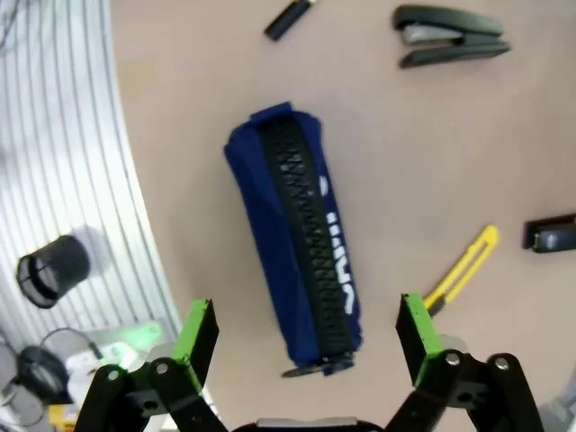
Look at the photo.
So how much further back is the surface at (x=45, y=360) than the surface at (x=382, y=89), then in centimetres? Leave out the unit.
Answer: 18
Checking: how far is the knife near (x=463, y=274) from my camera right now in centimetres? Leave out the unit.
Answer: 32
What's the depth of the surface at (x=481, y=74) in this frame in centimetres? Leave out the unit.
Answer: 27
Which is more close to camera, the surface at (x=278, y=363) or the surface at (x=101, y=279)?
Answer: surface at (x=278, y=363)
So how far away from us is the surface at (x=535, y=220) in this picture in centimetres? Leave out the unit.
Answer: 31
